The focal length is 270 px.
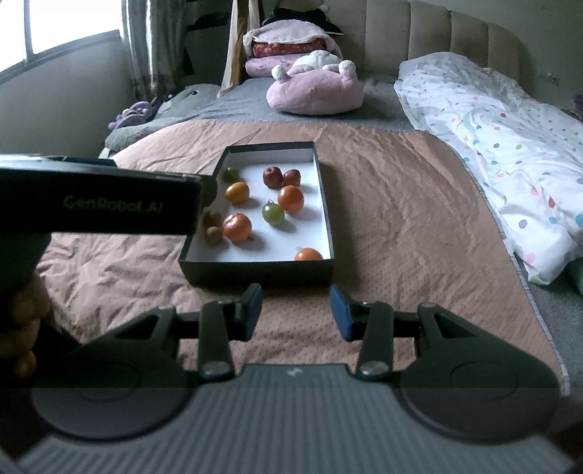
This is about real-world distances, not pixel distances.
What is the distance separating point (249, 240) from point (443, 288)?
264 millimetres

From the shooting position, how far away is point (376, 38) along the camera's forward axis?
5.110ft

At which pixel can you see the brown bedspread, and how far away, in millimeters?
[394, 226], 394 millimeters

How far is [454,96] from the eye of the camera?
77.2 cm

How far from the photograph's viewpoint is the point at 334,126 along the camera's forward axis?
673mm

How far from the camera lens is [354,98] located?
0.751 m

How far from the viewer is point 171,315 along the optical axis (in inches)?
3.11

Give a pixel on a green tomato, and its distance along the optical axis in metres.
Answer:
(273, 213), 0.383 metres

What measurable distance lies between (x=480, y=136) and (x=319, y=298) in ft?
2.045

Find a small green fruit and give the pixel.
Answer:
(230, 174)

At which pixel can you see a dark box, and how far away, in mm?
(255,272), 293 mm

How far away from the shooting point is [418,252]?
13.69 inches

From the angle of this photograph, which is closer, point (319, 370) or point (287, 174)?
point (319, 370)

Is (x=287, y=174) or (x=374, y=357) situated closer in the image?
(x=374, y=357)

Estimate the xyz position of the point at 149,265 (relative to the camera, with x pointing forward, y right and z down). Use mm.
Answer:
(324, -197, 57)

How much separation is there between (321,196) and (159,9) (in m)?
1.764

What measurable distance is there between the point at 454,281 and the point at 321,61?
2.699 feet

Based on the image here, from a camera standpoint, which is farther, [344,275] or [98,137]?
[98,137]

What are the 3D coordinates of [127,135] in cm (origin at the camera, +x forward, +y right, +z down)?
(94.6, -71.7, -37.4)

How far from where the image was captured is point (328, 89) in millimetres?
715

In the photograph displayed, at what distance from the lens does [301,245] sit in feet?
1.184
